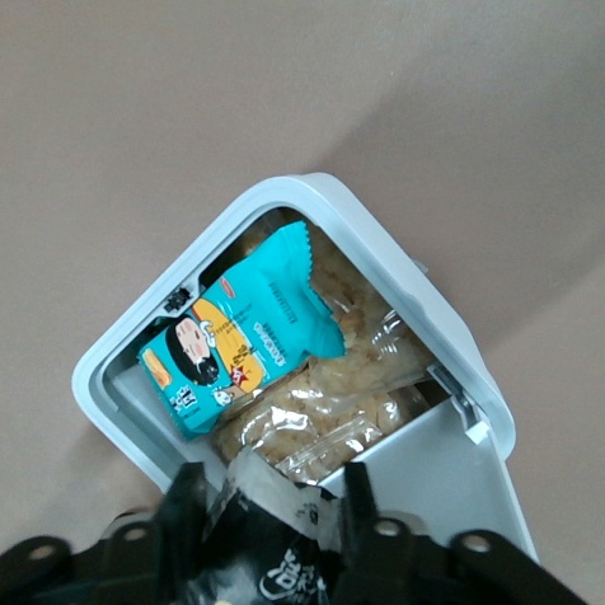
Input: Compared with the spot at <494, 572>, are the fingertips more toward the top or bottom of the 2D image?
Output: Top
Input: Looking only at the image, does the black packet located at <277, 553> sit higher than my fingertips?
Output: Nope
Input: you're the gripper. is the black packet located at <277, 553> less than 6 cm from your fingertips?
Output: Yep
